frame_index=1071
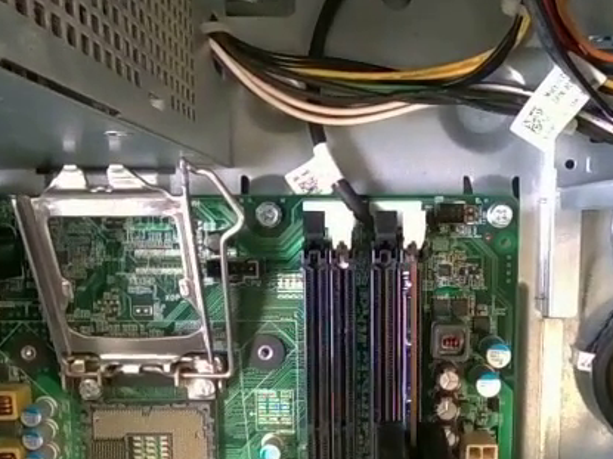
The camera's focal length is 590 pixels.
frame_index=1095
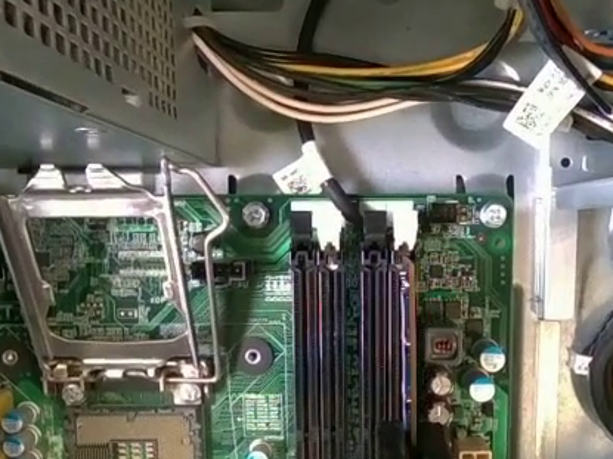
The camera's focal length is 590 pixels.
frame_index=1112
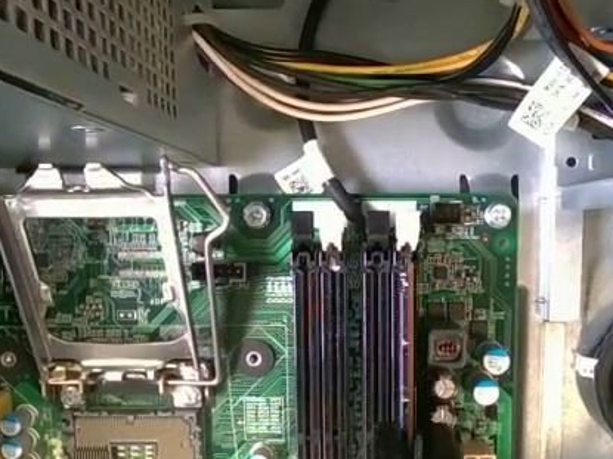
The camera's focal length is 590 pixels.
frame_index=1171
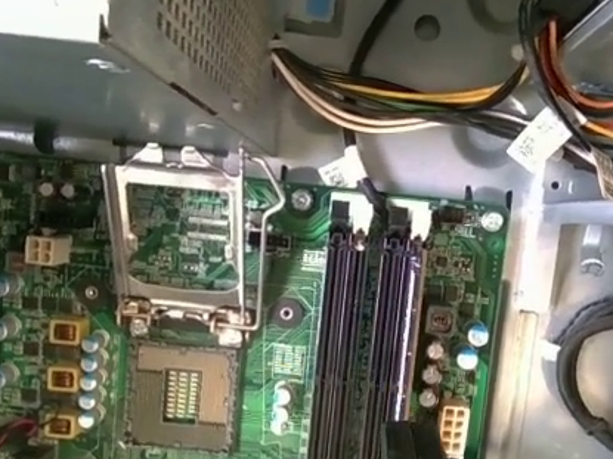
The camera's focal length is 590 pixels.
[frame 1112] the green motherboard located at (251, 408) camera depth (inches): 7.0
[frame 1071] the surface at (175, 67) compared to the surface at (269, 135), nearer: surface at (175, 67)
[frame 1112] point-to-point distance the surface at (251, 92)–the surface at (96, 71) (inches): 2.6
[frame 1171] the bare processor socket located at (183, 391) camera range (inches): 8.9
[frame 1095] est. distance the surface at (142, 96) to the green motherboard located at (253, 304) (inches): 2.9
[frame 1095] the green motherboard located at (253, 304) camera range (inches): 7.1
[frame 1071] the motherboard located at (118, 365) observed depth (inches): 7.1
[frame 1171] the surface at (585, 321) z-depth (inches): 8.7
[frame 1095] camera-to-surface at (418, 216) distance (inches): 6.8
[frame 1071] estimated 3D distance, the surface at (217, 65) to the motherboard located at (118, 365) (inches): 3.7
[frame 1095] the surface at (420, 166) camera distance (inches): 7.3
